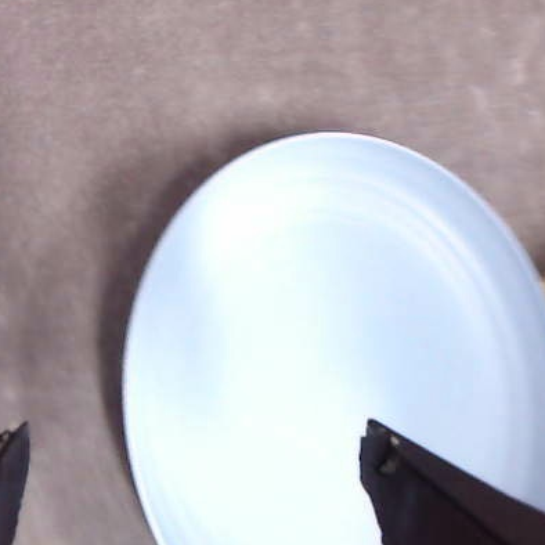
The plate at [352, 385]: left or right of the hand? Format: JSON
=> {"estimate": "right"}
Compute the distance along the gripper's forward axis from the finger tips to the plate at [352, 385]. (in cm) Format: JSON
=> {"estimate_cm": 12.8}
